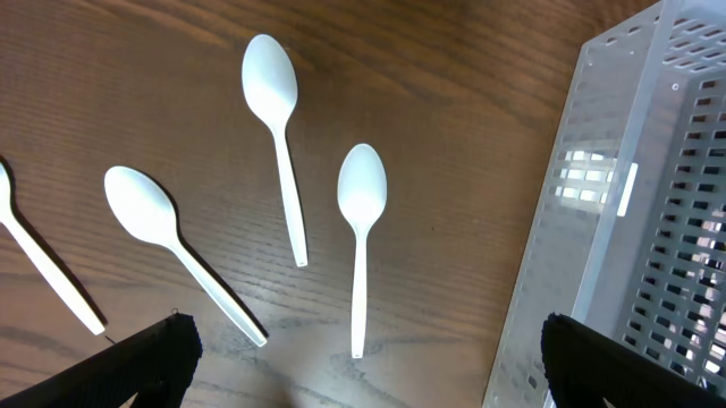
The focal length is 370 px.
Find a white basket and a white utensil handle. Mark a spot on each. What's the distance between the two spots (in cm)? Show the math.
White basket: pixel (624, 271), depth ≈ 31.6 cm
White utensil handle: pixel (51, 272), depth ≈ 26.0 cm
Offset across the image ≈ 44.9 cm
Depth offset = 31.6 − 26.0 = 5.6 cm
Straight-line distance = √(offset across the image² + depth offset²) = √(44.9² + 5.6²) = 45.2 cm
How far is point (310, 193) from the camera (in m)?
0.277
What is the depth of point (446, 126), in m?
0.284
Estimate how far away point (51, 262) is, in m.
0.259
